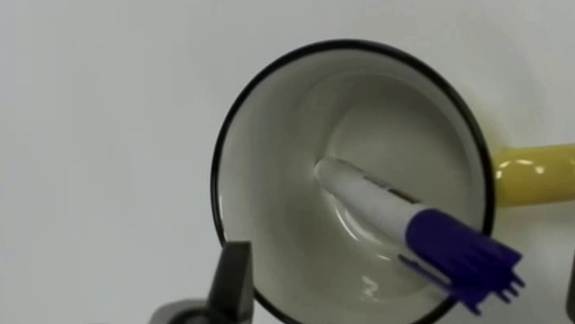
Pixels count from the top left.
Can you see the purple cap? Yes
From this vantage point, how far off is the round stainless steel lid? Round stainless steel lid not found
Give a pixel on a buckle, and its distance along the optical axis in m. No buckle visible
